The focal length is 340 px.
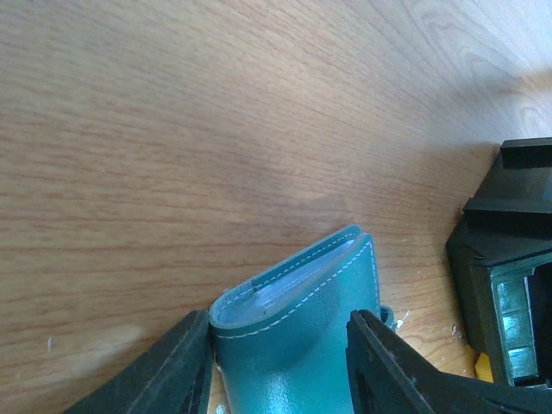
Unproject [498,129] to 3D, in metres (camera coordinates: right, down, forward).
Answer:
(0.188, -0.065, 0.279)

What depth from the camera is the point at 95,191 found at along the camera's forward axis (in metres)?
0.078

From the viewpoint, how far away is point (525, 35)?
32.5 cm

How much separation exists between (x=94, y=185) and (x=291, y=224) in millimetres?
66

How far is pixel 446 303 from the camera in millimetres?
222

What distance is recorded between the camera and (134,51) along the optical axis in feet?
0.269

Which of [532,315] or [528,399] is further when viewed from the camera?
[532,315]

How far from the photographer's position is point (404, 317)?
18.3cm

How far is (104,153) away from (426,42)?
18.2cm

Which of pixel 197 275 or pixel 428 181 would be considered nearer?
pixel 197 275

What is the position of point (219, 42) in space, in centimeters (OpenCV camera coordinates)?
(-1.6, -4.8, 9.8)

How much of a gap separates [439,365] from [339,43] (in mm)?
206

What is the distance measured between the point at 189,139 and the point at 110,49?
1.09 inches

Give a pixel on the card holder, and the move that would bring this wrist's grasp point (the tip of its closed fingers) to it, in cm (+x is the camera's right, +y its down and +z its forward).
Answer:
[293,361], offset (0.4, 0.8, -0.2)

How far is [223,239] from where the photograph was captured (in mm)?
102

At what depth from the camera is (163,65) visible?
87 mm

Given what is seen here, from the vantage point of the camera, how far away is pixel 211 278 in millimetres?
100
